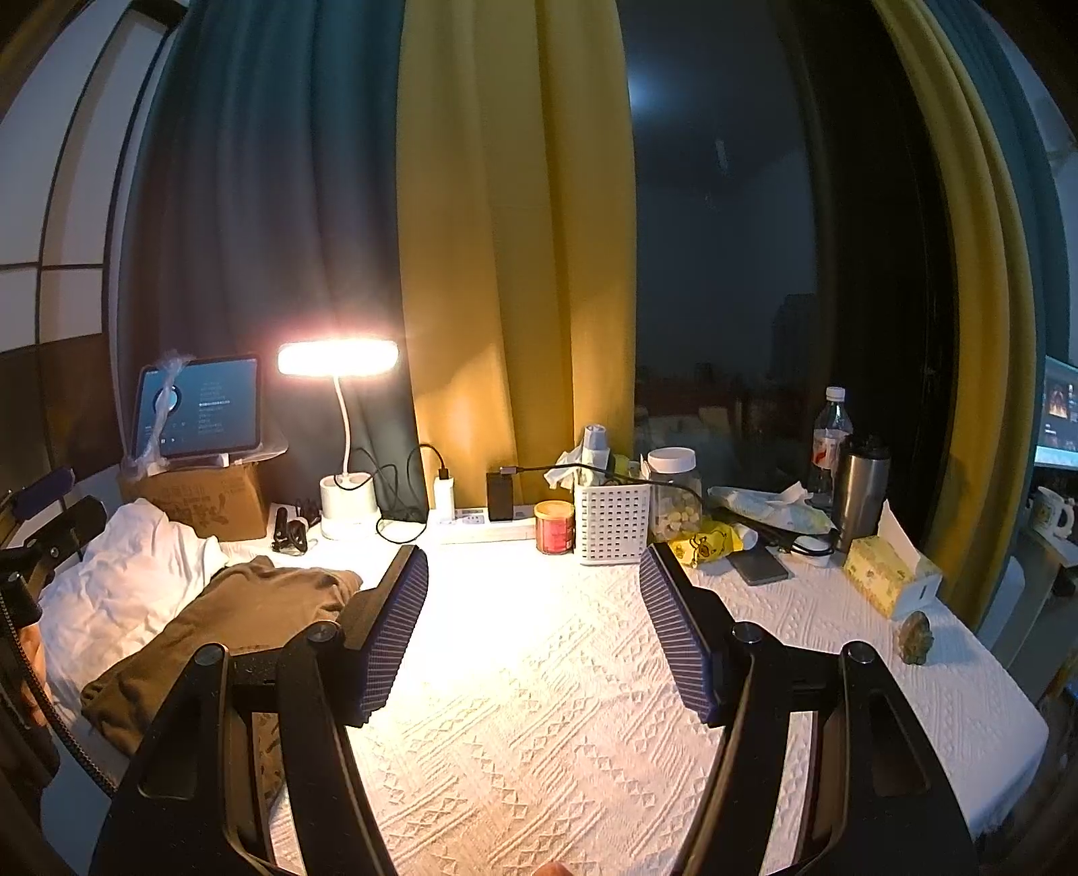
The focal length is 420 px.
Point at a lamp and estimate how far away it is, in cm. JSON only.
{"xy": [350, 503], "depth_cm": 62.3}
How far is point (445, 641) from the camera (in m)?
0.394
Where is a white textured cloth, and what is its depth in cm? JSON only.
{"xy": [533, 731], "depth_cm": 28.2}
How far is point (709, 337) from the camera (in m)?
0.783
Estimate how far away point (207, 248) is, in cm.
51.0
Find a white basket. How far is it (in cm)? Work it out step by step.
Position in the image: (612, 515)
Endpoints: (575, 524), (647, 524)
Span in pixels = 647 − 575 = 72 px
Physical span ≈ 9.5 cm
Depth = focal length × physical span ÷ span in pixels = 420 × 9.5 ÷ 72 = 55.4 cm
